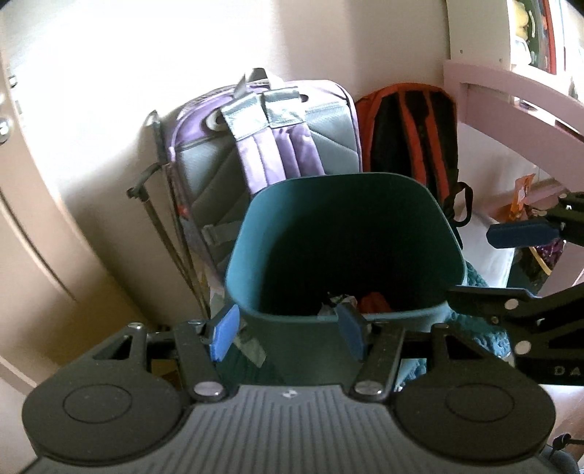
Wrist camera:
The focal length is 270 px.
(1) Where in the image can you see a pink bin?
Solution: Pink bin not visible.
(2) Give the pixel coordinates of the teal bin.
Solution: x=256, y=233
